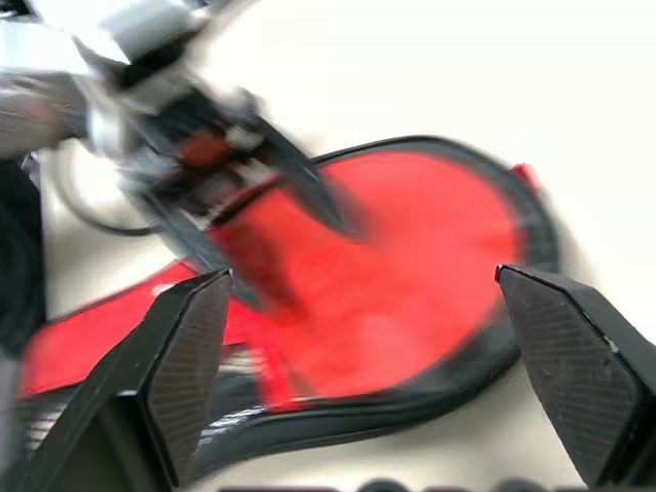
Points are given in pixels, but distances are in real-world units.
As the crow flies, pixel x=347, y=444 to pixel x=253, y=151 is 14.9 centimetres.
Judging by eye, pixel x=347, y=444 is 18.4 centimetres from the camera.
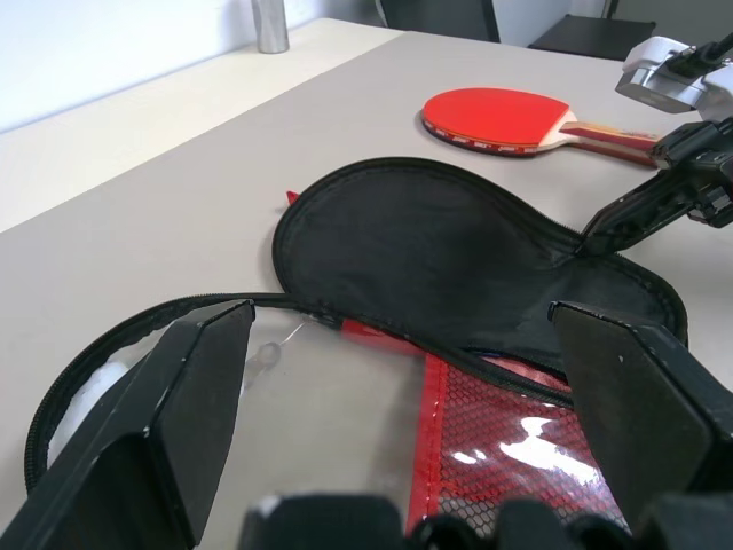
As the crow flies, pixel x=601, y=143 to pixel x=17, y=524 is 48.5 centimetres.
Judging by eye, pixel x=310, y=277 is 27.7 centimetres from the camera.
